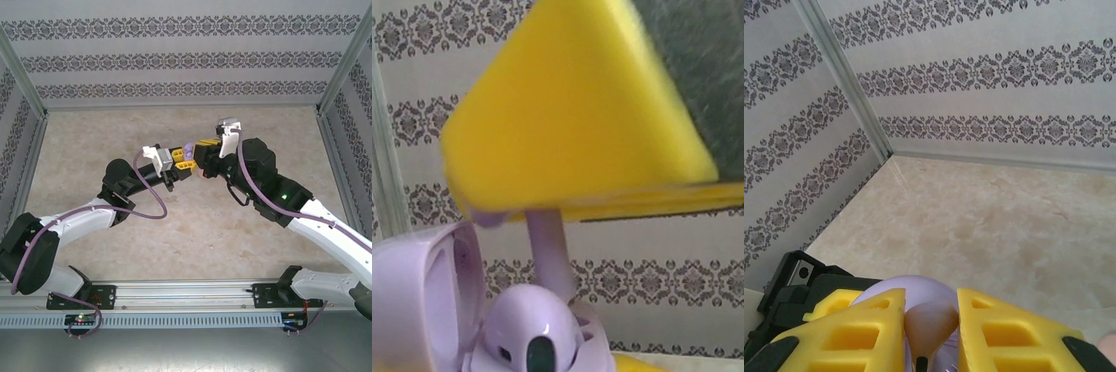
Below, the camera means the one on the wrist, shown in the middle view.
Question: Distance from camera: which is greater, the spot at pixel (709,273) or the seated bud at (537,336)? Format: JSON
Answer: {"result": "spot at pixel (709,273)"}

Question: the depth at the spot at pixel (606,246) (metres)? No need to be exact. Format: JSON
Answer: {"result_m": 0.71}

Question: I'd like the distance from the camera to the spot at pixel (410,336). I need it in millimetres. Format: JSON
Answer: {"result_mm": 59}

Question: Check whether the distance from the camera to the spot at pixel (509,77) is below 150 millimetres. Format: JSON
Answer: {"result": true}

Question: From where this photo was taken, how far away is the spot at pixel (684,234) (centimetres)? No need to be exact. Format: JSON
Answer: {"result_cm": 67}

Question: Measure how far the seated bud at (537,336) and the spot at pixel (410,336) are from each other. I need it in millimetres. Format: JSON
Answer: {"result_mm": 16}

